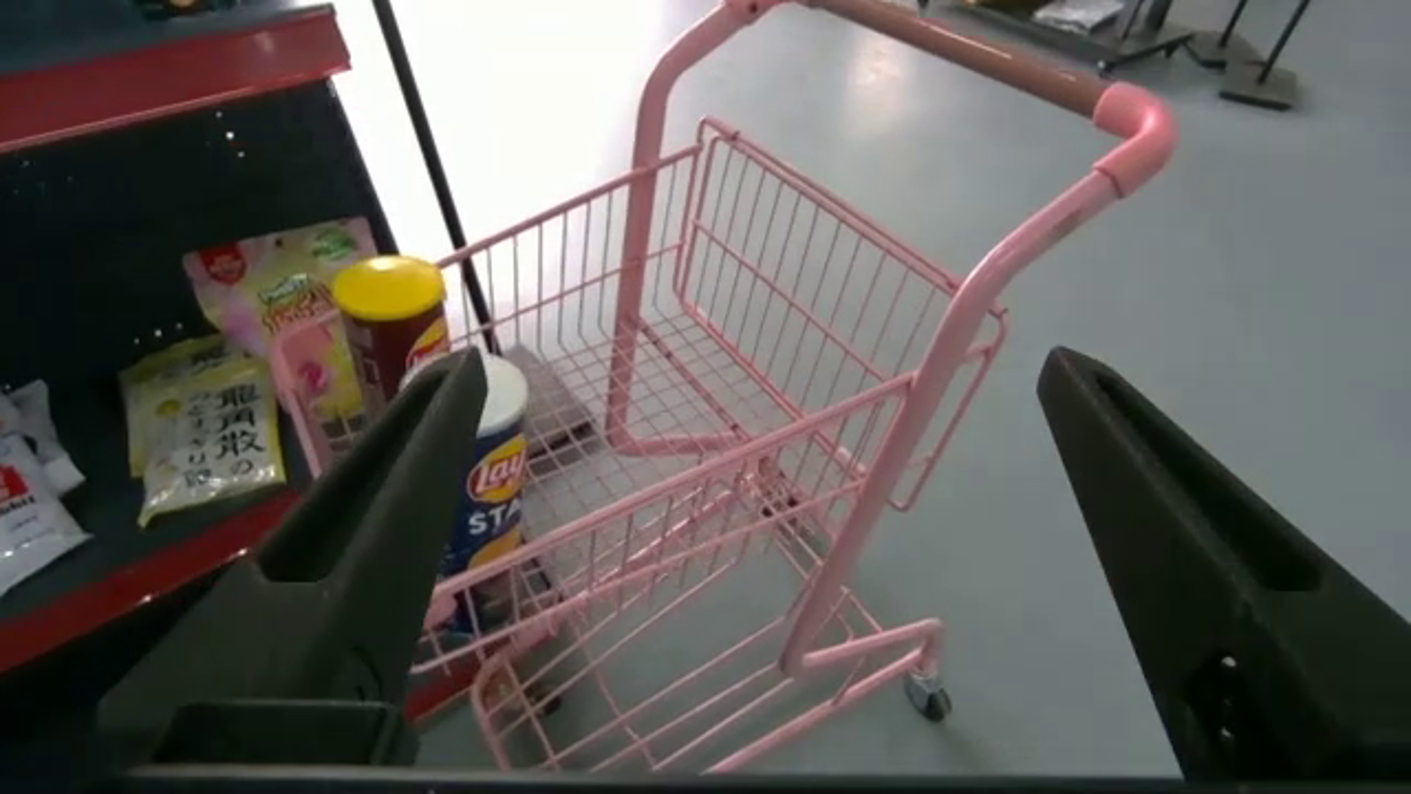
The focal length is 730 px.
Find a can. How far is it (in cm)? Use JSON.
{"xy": [389, 287], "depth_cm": 47.4}
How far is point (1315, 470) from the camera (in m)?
1.353
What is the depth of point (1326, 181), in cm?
203.5
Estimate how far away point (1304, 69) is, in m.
2.543
